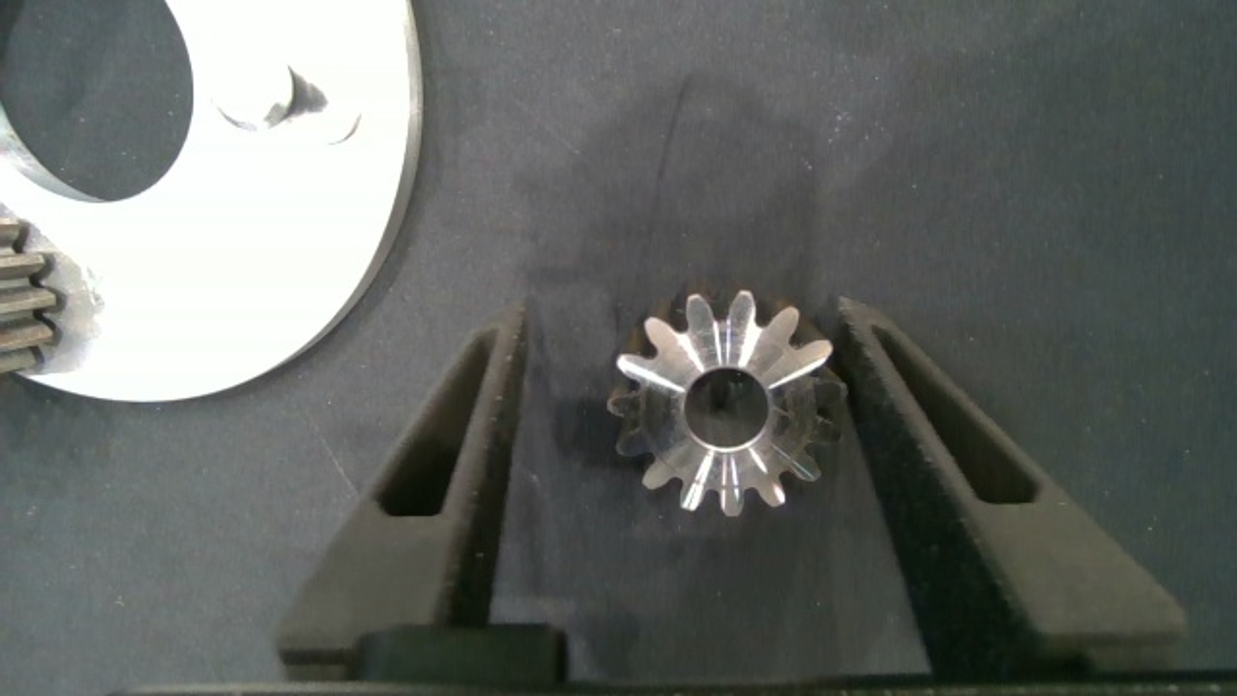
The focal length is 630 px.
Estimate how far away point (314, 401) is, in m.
0.145
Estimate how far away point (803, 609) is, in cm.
14.8
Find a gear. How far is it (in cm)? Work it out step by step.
Pixel: (723, 408)
Edges: (713, 489), (743, 292)
Apparent size = √((743 - 713)² + (489 - 292)²) = 199 px
Actual size ≈ 3.6 cm
Depth = focal length × actual size / apparent size = 630 × 3.6 / 199 = 11.4 cm
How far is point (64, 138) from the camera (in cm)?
13.5
